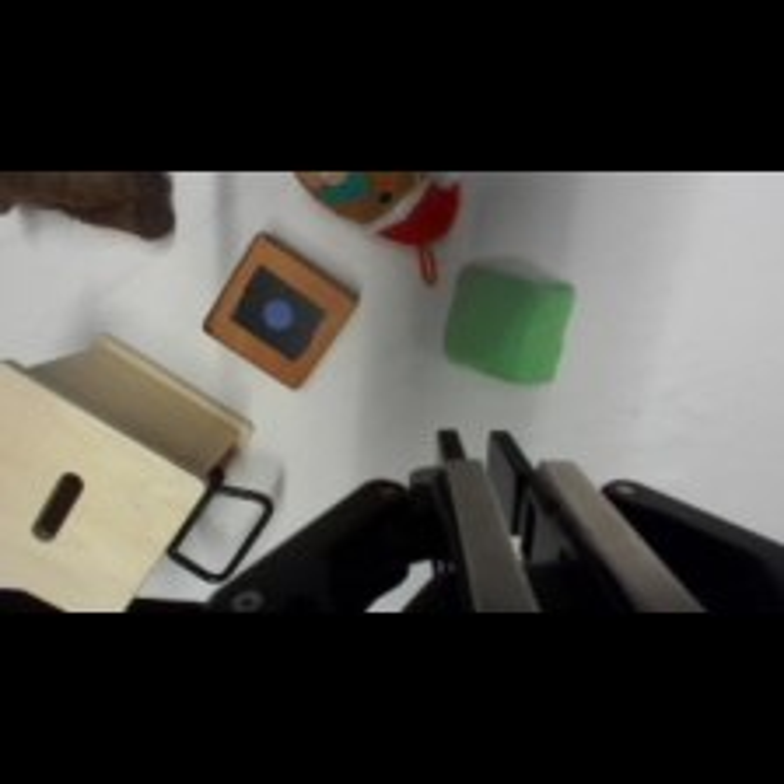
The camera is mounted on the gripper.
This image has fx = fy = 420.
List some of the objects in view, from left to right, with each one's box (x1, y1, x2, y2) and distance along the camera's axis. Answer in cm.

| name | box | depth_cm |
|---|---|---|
| brown plush toy | [0, 172, 175, 242] | 31.6 |
| wooden box | [0, 340, 252, 612] | 28.6 |
| orange square frame | [203, 234, 357, 388] | 32.4 |
| gingerbread plush toy | [298, 172, 462, 287] | 28.8 |
| green block | [444, 270, 578, 385] | 32.4 |

